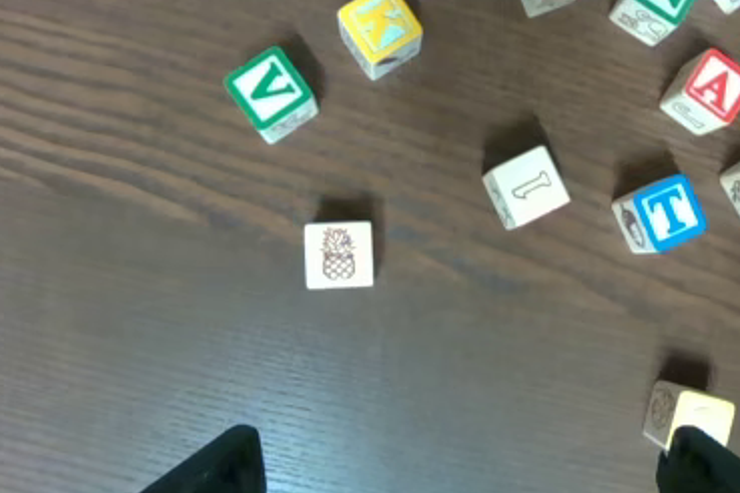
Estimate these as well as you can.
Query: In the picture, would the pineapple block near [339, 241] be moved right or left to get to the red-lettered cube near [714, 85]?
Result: right
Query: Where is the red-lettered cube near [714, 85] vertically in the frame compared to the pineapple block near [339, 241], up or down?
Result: up
